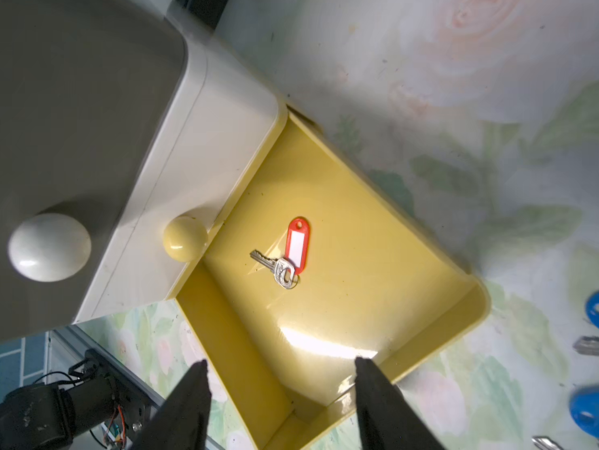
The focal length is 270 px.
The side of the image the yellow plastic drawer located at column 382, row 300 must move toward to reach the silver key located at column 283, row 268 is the left.
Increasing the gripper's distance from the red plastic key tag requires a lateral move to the left.
